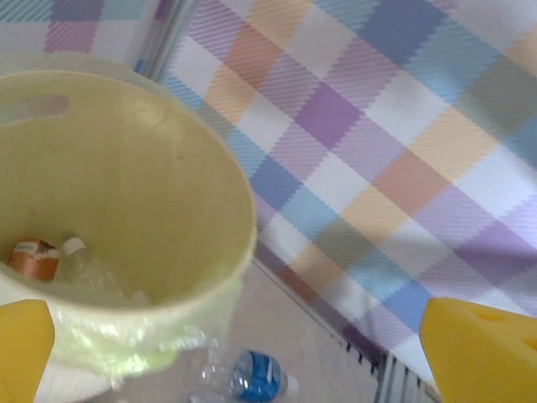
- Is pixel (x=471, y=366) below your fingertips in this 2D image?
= yes
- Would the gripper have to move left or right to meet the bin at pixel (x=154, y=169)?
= left
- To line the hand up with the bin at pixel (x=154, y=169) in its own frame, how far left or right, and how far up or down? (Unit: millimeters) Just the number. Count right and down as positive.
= [-95, 113]
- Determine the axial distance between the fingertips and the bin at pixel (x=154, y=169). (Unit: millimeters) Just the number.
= 339
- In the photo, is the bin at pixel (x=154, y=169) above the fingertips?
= yes
